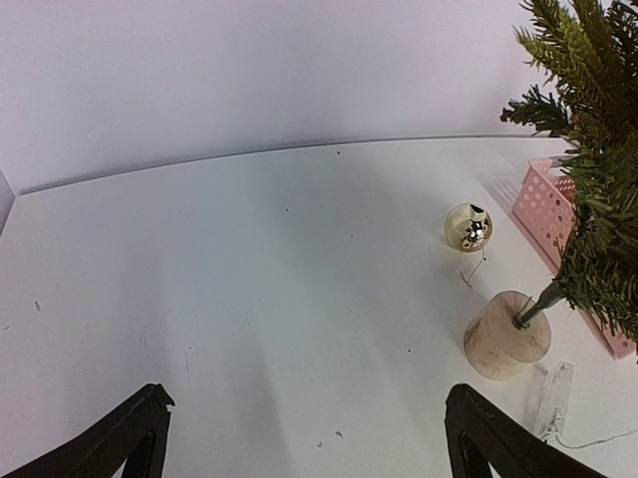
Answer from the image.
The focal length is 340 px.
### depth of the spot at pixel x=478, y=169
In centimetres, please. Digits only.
49.5

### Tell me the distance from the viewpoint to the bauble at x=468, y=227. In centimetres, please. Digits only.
34.4

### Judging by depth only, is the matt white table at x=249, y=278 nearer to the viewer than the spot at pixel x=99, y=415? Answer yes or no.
No.

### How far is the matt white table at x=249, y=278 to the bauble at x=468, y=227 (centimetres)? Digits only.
23.7

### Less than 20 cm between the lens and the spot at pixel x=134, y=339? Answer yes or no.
No.

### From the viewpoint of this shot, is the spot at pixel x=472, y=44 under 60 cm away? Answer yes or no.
Yes.

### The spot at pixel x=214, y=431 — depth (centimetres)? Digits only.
22.4

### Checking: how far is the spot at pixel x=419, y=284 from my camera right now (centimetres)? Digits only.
33.6

